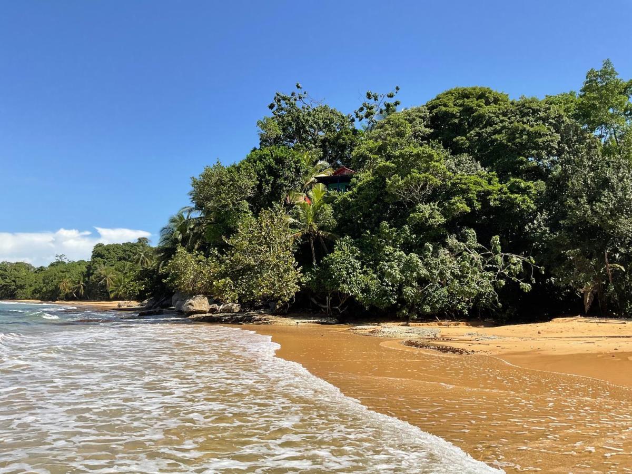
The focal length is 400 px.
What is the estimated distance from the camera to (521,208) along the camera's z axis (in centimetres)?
1830

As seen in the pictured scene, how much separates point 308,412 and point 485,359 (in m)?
5.38

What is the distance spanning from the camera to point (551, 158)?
2077cm

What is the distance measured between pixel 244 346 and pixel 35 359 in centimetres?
492

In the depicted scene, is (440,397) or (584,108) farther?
(584,108)

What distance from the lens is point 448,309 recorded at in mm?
18391

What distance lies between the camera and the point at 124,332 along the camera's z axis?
16078 mm

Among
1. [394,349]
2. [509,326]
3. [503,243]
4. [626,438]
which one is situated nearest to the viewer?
[626,438]

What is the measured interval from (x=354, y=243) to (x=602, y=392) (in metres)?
15.2

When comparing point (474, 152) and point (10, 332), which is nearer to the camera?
point (10, 332)

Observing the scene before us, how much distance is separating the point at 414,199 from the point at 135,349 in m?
14.4

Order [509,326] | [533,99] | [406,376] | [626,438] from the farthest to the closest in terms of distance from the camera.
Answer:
[533,99]
[509,326]
[406,376]
[626,438]

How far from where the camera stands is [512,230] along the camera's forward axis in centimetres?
2022

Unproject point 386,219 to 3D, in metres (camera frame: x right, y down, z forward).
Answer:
(3.74, -0.90, 21.06)

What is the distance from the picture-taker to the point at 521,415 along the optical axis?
15.4 ft

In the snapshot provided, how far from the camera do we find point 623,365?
734 cm

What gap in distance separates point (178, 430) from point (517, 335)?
1187 cm

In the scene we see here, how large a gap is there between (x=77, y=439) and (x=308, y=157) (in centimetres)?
2733

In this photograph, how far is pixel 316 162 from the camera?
131 feet

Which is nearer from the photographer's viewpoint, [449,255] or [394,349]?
[394,349]

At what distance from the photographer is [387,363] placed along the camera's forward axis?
8.42 metres

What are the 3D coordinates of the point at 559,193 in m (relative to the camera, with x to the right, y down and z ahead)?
(11.72, -2.09, 19.22)

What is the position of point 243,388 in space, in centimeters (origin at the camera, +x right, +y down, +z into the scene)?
(-114, 236, 623)
